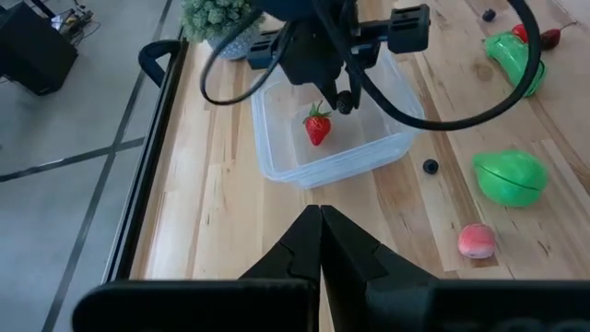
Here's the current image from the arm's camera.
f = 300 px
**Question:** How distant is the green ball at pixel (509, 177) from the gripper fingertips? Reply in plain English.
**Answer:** The distance separating the green ball at pixel (509, 177) from the fingertips is 210 millimeters.

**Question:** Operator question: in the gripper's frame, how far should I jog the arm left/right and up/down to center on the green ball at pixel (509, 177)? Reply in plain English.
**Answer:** The in-plane displacement from the gripper axis to the green ball at pixel (509, 177) amounts to 163 millimeters to the right and 34 millimeters down.

